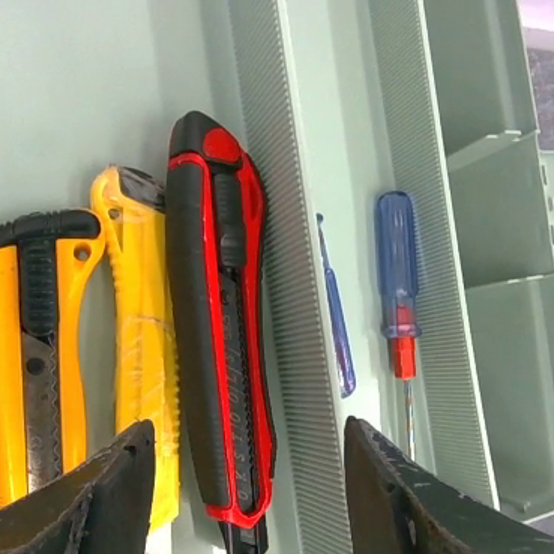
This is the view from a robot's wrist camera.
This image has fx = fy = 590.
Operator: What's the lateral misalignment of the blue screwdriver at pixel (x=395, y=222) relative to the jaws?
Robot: right by 7.9 cm
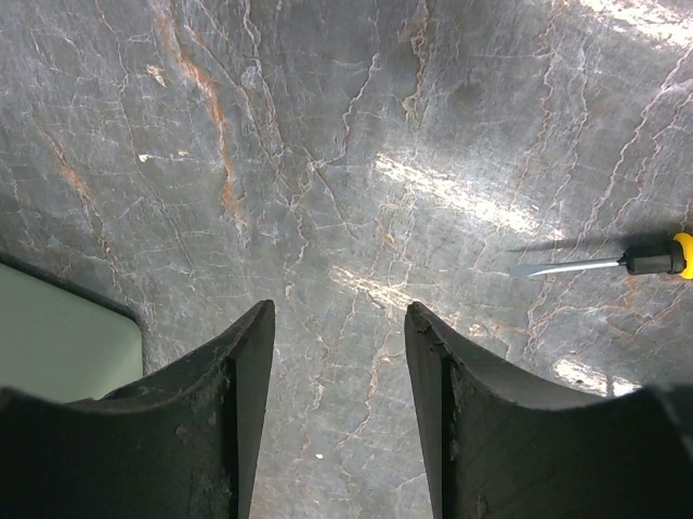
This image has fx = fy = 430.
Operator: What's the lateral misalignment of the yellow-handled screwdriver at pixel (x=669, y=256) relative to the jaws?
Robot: right by 13.7 cm
